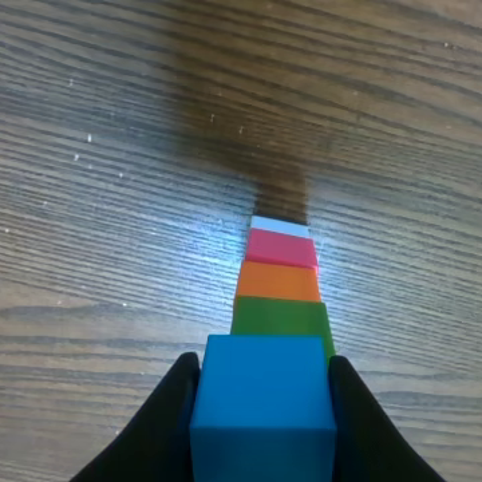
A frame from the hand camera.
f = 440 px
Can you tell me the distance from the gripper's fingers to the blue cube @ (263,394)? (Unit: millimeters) 21
